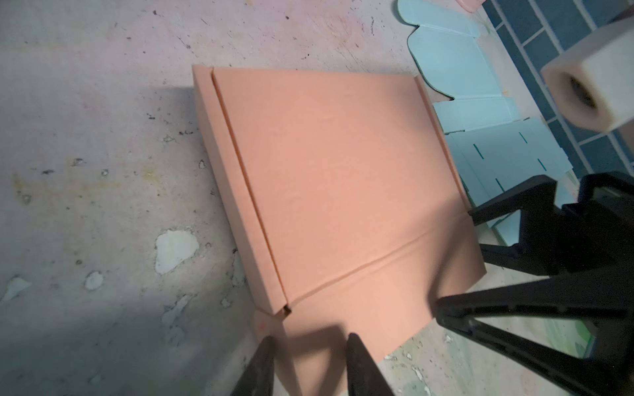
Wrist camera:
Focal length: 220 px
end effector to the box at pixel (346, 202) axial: 4 cm
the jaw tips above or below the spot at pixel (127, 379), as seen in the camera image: above
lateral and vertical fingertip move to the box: right by 2 cm and up by 4 cm
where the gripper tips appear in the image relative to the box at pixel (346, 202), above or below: below
